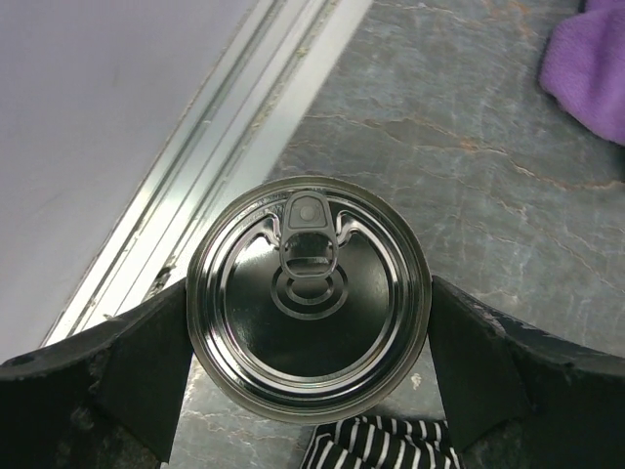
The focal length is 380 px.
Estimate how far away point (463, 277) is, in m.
0.248
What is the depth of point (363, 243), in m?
0.130
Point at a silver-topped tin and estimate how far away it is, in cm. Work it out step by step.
Pixel: (309, 285)
Edges: (309, 177), (309, 423)
Span in pixels = 423 - 177 = 246 px
True span ≈ 8.2 cm
Distance = focal length · true span / span in pixels = 380 · 8.2 / 246 = 12.7 cm
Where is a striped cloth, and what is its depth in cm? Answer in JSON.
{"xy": [358, 442], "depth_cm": 21.6}
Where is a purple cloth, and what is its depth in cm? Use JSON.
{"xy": [582, 73], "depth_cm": 22.7}
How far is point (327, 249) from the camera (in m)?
0.125
